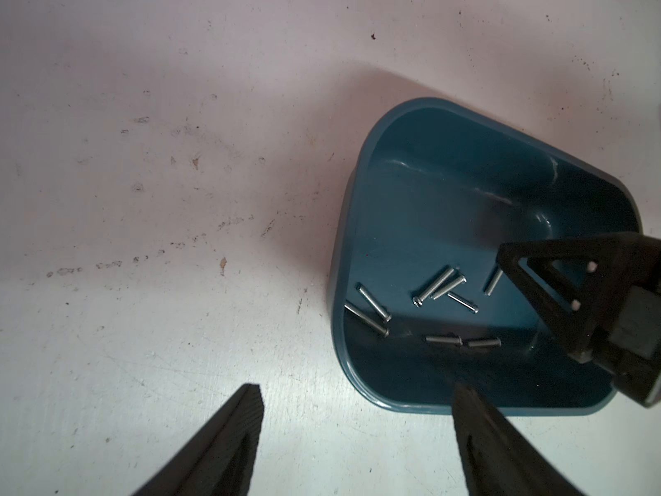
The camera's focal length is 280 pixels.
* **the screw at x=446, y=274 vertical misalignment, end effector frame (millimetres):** down 37
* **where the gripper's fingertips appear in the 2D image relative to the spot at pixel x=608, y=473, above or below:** above
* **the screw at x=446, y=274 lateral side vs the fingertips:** right
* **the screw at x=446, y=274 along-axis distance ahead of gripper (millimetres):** 133
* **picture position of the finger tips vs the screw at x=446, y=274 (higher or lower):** lower
